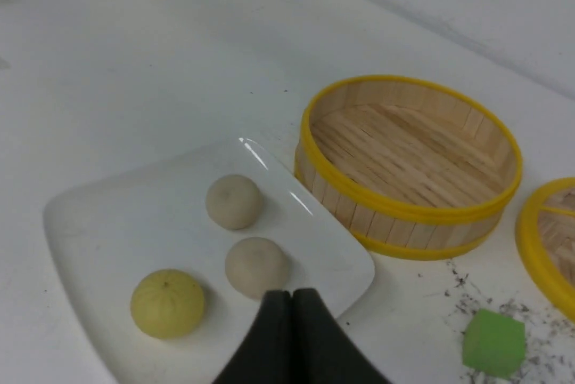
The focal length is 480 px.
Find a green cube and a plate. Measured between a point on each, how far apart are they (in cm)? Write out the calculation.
Green cube: pixel (493, 353), depth ~ 37.4 cm
Plate: pixel (131, 227), depth ~ 45.8 cm
Gap across the image ~ 31.7 cm
Depth gap = 45.8 - 37.4 = 8.4 cm
Total distance = sqrt(gap across the image**2 + depth gap**2) = sqrt(31.7**2 + 8.4**2) = 32.8 cm
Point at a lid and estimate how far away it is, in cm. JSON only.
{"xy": [559, 217], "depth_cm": 49.2}
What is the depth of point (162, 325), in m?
0.36
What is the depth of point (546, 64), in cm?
72.8
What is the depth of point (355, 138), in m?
0.56
